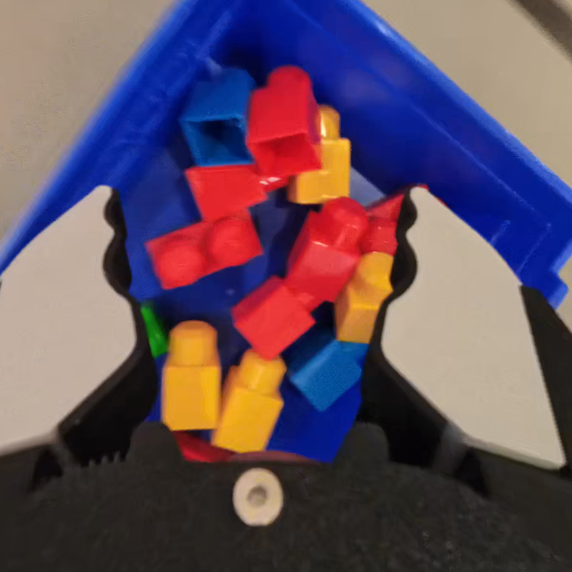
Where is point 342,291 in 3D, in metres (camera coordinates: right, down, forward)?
(0.033, 0.000, 0.253)

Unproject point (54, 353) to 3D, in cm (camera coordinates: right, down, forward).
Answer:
(-4.1, 1.1, 7.2)

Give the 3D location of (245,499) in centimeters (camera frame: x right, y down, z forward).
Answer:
(-0.5, 2.5, 5.6)

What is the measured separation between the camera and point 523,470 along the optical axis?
0.064 m

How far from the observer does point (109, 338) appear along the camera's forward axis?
0.075 metres

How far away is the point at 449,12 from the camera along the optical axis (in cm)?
25.2

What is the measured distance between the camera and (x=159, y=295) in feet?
0.866

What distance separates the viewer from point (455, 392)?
0.071 m

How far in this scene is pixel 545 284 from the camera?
0.689 ft

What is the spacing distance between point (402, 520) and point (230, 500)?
20mm

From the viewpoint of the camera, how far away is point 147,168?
0.240 metres

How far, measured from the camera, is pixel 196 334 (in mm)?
248

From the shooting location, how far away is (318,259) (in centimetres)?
23.2
